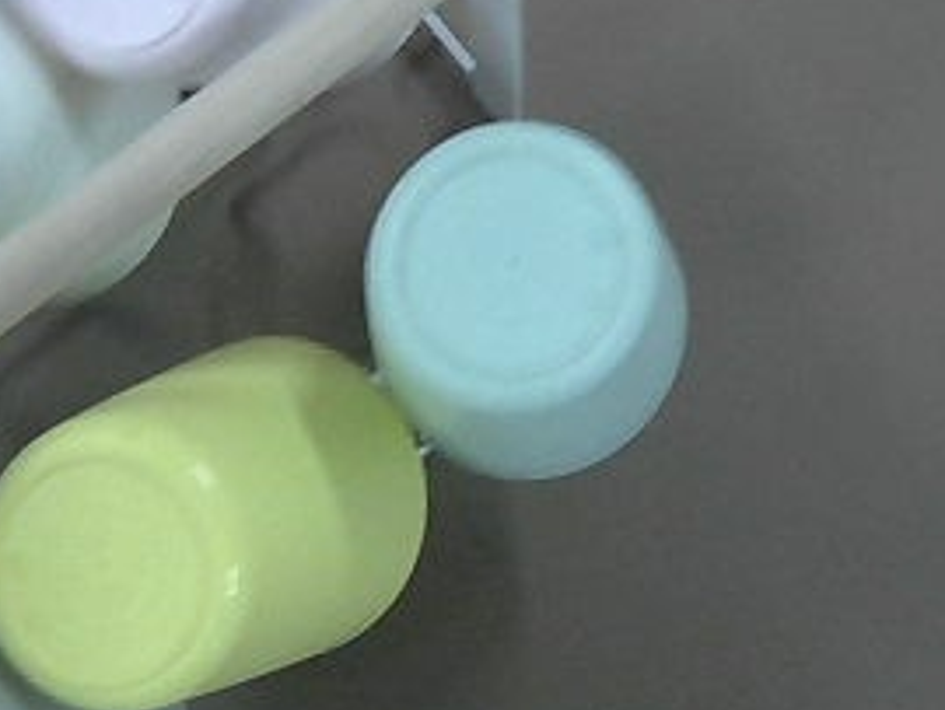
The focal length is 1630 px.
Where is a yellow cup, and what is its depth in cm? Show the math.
Position in the image: (197, 519)
Opposite edges: (144, 386), (259, 675)
Size in pixels = √((259 − 144)² + (675 − 386)²) = 311 px
Real size ≈ 6.2 cm
Depth = focal length × real size / size in pixels = 1630 × 6.2 / 311 = 32.5 cm
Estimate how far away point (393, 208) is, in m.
0.319
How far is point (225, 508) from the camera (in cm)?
30.5
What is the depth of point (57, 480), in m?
0.303
